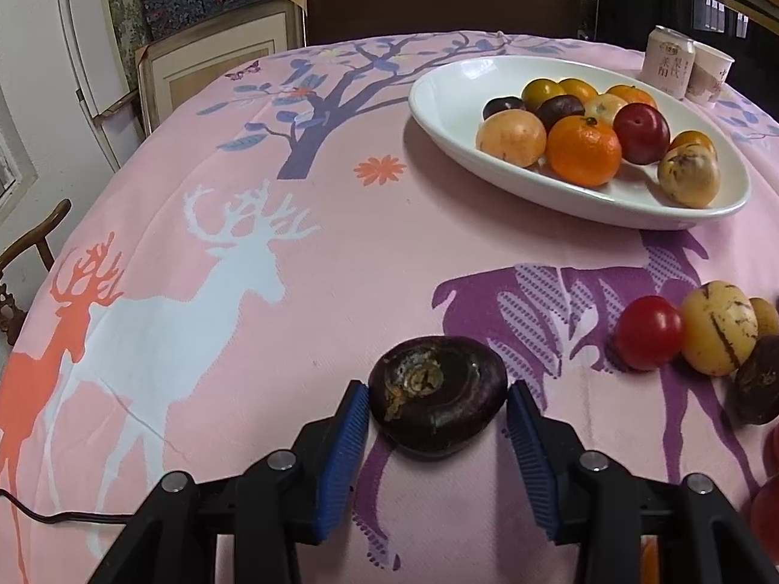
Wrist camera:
Comparing how far the white dish and the dark purple fruit at (x=436, y=393) are from the camera, the nearer is the dark purple fruit.
Relative to the camera, the red tomato at (x=647, y=339) sits at a depth of 12.5 cm.
The dark purple fruit at (x=436, y=393) is approximately 4.4 cm in width.
